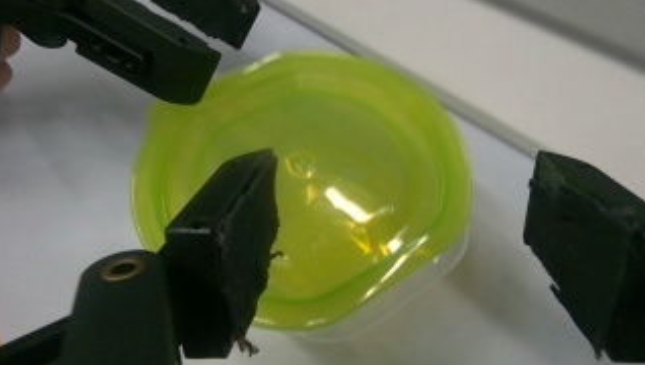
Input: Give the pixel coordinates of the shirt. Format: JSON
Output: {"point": null}
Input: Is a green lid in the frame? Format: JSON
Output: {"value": true}
